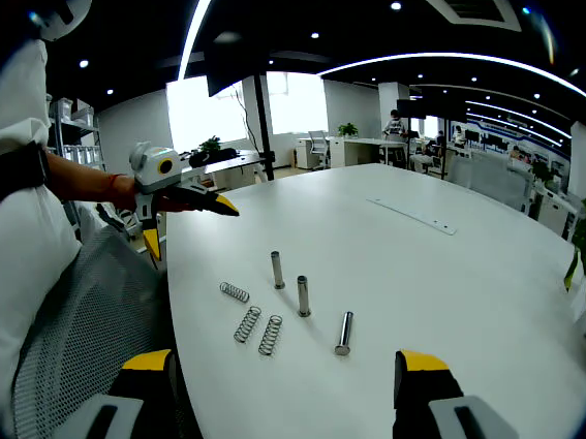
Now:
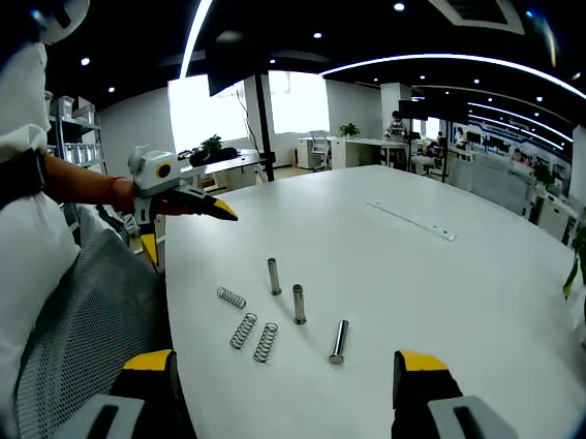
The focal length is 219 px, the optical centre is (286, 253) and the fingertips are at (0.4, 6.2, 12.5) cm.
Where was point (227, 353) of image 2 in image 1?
[232, 347]
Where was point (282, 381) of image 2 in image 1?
[285, 376]
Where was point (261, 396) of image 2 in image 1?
[266, 390]
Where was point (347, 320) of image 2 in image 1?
[352, 311]
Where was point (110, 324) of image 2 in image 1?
[111, 322]
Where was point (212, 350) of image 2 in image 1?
[215, 345]
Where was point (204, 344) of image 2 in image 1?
[207, 339]
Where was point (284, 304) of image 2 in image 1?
[288, 297]
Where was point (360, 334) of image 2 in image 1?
[362, 327]
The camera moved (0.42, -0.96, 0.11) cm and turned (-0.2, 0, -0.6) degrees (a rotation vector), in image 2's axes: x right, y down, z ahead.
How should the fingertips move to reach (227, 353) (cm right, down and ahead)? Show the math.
Same point in image 1: (232, 347)
Lens distortion: too large to triangulate
Depth by eye ≈ 23.9 cm
Right of the camera ≈ -7.1 cm
Down from the camera ≈ 12.1 cm
Offset = (right, down, depth) - fingertips = (-7.1, 12.1, 23.9) - (0.4, 6.2, 12.5) = (-7.5, 5.9, 11.4) cm
Between the fingers? no
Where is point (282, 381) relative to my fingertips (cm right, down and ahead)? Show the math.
Same point in image 1: (285, 376)
Lens distortion: too large to triangulate
Depth by eye ≈ 20.5 cm
Right of the camera ≈ -0.4 cm
Down from the camera ≈ 13.7 cm
Offset = (right, down, depth) - fingertips = (-0.4, 13.7, 20.5) - (0.4, 6.2, 12.5) = (-0.8, 7.5, 8.0) cm
Between the fingers? no
